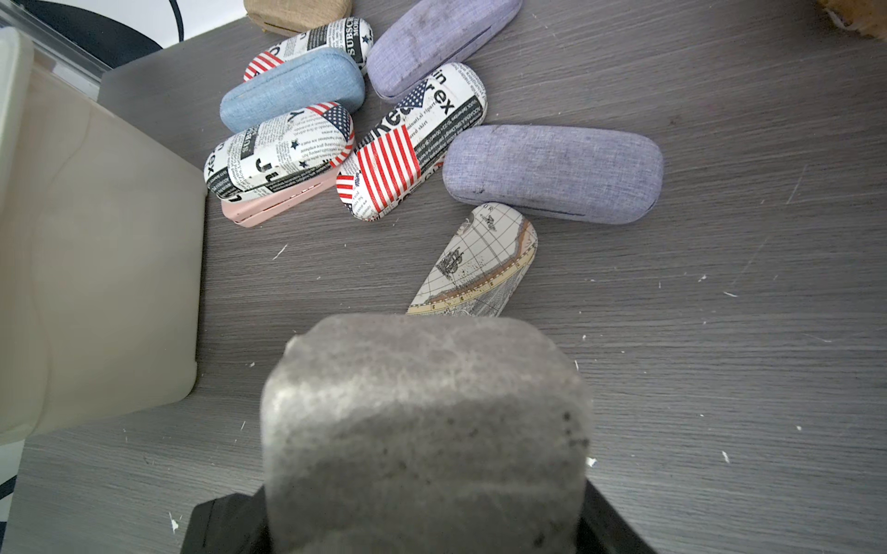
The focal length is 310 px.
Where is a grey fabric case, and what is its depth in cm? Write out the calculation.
Position in the image: (577, 174)
Opposite edges: (447, 157), (661, 183)
Span in pixels = sqrt((661 - 447)^2 + (183 - 157)^2) = 216 px
Physical span ≈ 15.3 cm
Distance = focal length * physical span / span in pixels = 310 * 15.3 / 216 = 22.0 cm
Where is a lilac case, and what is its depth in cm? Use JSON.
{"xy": [441, 31], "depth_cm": 27.5}
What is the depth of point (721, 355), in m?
0.205
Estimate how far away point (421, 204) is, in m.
0.296
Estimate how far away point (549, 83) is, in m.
0.277
